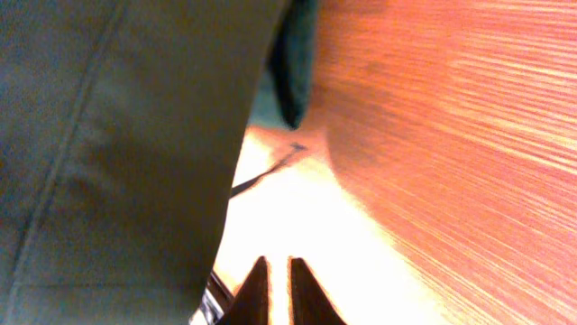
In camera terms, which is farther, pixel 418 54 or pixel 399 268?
pixel 399 268

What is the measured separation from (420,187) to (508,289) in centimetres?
7.0

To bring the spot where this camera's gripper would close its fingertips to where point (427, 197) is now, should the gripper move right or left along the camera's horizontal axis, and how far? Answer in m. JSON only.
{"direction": "right", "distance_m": 0.089}

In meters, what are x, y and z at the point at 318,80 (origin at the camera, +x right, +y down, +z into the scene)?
(0.026, -0.062, 0.226)

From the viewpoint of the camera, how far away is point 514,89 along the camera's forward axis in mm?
138

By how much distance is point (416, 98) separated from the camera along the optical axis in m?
0.173

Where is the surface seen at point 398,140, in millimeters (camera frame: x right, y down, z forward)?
(73, -14, 187)

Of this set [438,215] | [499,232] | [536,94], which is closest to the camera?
[536,94]

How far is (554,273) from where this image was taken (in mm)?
141

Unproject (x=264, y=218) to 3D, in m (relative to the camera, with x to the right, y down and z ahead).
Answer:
(-0.024, 0.063, 0.330)

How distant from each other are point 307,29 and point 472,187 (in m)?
0.149

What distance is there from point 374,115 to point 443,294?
4.92 inches

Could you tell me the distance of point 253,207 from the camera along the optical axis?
0.342 meters

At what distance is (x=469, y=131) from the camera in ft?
0.511

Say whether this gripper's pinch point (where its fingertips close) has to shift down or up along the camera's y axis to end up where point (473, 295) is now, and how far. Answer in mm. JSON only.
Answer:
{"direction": "down", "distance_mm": 45}

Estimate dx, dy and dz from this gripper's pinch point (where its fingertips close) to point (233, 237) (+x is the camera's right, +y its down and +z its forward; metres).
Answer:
(-0.072, 0.070, 0.308)

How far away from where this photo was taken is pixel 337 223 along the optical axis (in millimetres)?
245

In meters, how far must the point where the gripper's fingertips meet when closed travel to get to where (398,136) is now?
0.128

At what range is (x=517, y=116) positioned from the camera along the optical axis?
0.456ft

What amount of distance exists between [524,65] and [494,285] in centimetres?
11.8

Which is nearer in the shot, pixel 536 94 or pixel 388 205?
pixel 536 94

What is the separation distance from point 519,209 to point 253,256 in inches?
11.43

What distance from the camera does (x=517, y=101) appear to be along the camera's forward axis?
13.8 centimetres

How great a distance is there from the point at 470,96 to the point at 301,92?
116 mm

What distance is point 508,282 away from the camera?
0.516ft

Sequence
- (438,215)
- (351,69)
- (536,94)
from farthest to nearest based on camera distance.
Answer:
(351,69), (438,215), (536,94)

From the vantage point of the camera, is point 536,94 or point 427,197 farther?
point 427,197
